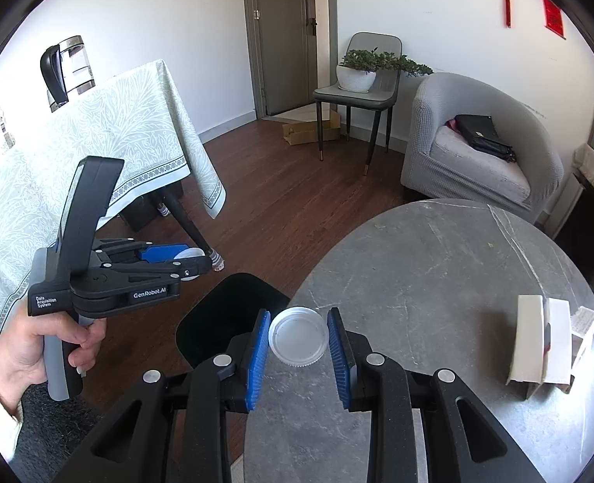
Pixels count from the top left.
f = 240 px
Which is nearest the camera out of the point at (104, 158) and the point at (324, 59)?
The point at (104, 158).
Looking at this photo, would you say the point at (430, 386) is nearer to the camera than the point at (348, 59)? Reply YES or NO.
YES.
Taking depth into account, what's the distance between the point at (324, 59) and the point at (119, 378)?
322.9 centimeters.
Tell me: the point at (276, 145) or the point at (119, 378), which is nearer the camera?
The point at (119, 378).
